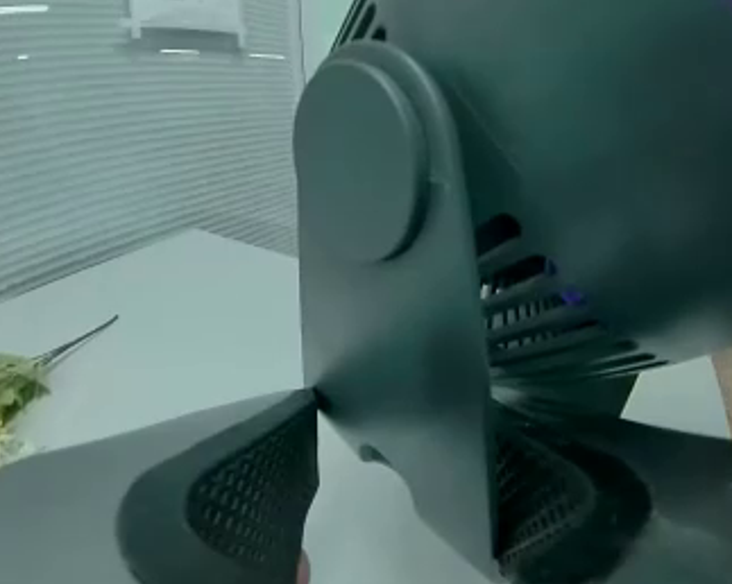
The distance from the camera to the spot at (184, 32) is 651 millimetres.
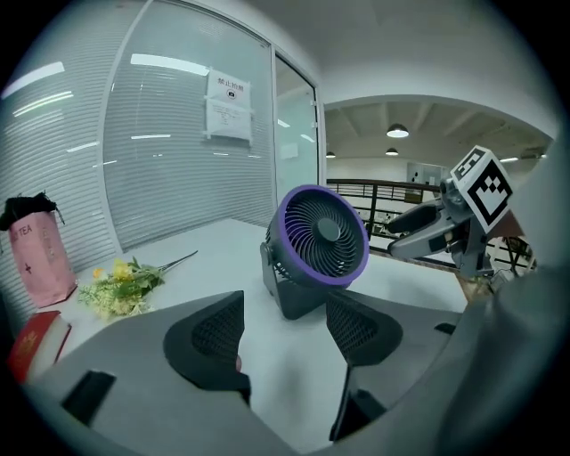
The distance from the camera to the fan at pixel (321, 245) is 174 millimetres.
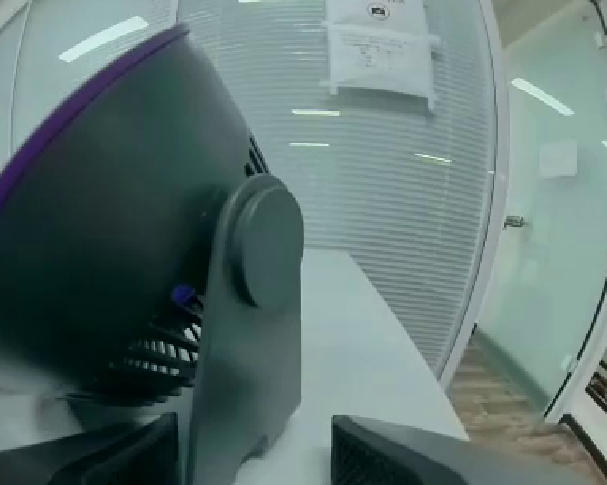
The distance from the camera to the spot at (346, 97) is 737 millimetres.
